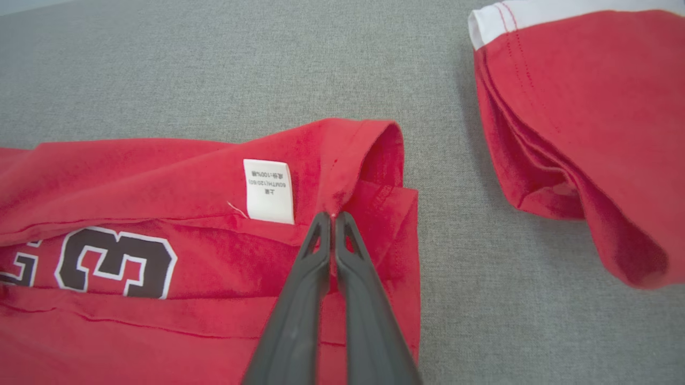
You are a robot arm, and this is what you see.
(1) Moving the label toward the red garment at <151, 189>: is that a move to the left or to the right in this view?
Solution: left
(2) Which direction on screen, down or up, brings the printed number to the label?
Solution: up
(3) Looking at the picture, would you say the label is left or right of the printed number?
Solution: right
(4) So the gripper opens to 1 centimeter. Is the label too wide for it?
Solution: yes
